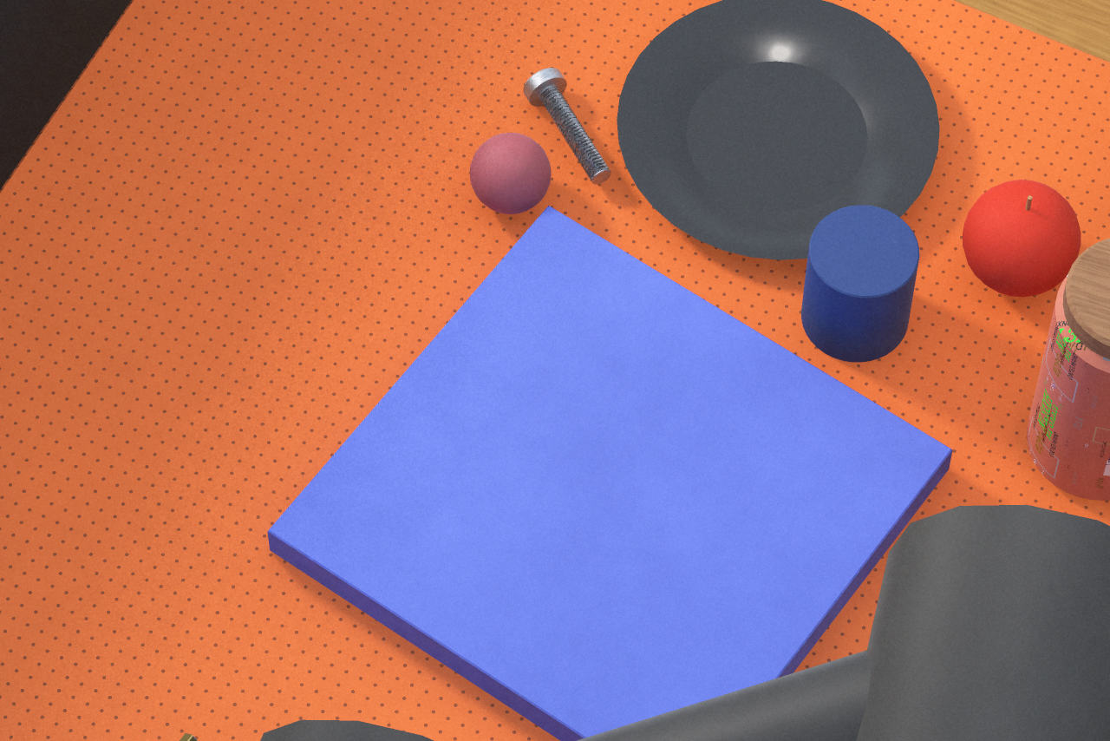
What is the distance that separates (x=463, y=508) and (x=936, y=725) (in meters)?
0.662

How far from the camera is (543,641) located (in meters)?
1.843

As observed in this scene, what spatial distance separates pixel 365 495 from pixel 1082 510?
0.362 meters

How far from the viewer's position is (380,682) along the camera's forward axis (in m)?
1.855

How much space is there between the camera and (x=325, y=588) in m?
1.881

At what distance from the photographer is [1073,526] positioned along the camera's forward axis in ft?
4.183

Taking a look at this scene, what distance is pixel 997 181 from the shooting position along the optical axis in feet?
6.592

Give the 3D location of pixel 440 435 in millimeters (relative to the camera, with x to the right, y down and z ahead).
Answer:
(-58, 33, 1902)

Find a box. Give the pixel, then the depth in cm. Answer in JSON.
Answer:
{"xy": [608, 493], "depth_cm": 188.6}

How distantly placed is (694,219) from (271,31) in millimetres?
262

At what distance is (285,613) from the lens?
187.4 cm

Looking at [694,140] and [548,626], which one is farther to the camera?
[694,140]

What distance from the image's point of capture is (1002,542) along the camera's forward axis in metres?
1.274

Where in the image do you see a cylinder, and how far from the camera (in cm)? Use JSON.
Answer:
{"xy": [859, 283], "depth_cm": 190.0}

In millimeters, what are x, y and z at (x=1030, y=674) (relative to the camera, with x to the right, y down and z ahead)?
(157, 100, 1246)

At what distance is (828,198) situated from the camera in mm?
1998

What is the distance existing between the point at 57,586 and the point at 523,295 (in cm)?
28.1

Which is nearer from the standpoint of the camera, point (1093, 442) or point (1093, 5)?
point (1093, 442)
